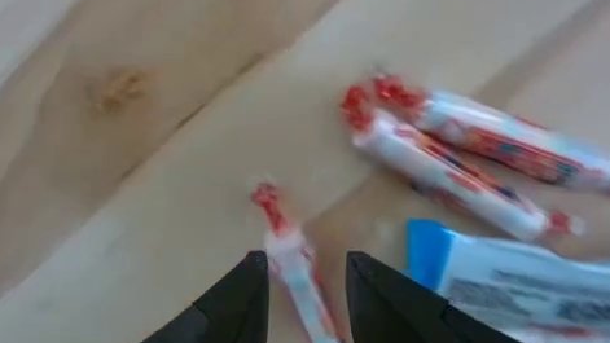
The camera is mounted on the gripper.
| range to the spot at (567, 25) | 12.3 cm. |
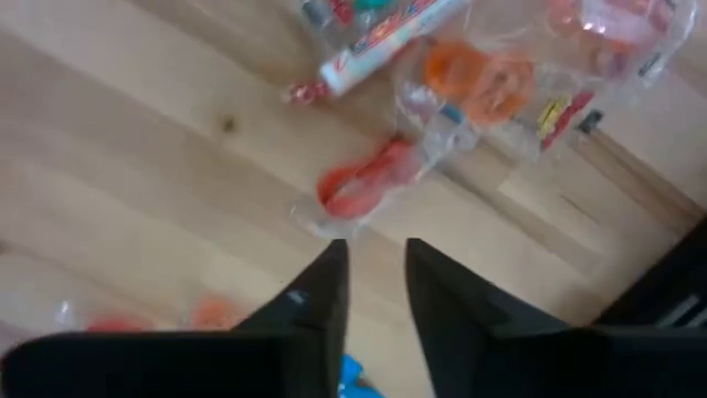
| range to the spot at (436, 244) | 16.9 cm. |
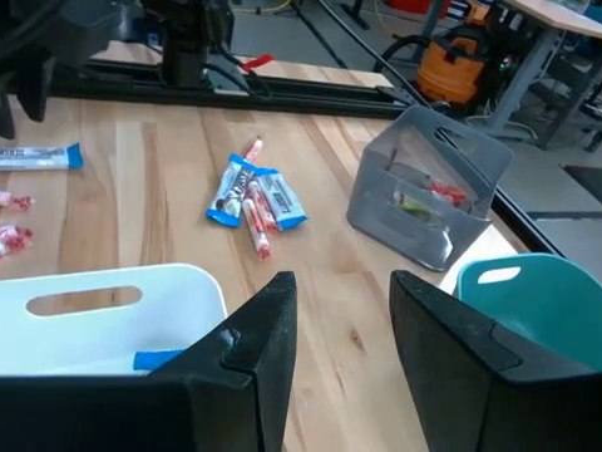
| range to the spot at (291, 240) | 39.5 cm. |
